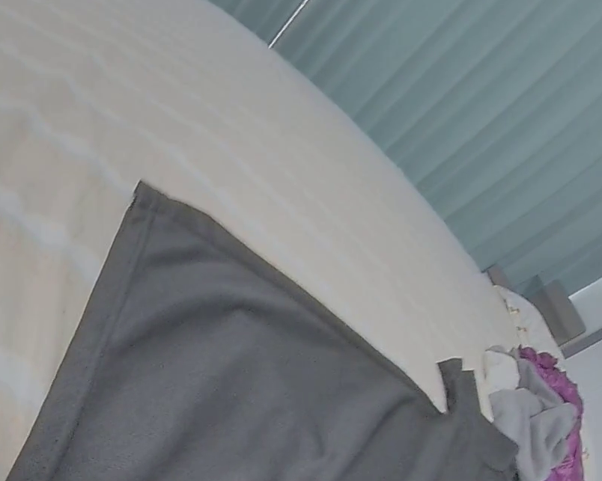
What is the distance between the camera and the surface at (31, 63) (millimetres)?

~267 millimetres

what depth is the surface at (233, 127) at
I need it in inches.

~18.0 inches

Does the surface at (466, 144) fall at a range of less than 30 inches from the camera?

No

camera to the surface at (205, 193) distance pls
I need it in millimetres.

~309 millimetres

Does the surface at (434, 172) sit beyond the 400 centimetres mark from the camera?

No

